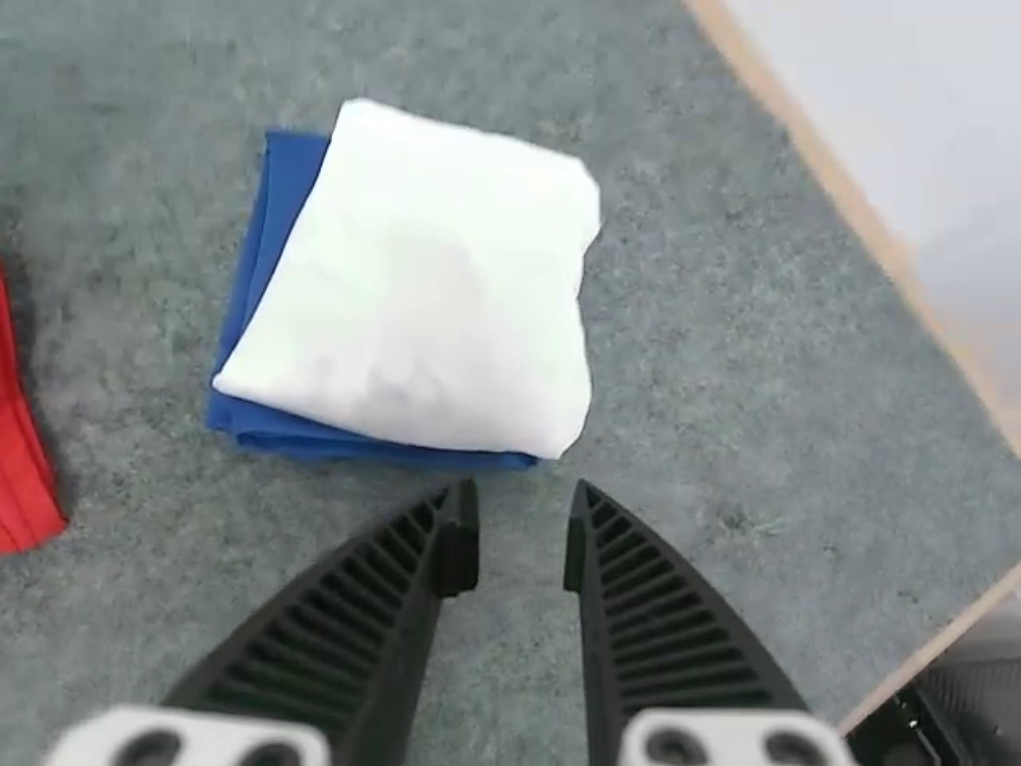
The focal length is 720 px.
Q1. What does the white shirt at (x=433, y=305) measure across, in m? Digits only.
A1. 0.121

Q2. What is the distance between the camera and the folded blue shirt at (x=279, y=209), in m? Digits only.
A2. 0.292

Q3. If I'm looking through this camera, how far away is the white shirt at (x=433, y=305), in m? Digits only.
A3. 0.279

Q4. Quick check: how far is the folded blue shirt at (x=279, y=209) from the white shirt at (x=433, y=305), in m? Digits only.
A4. 0.075

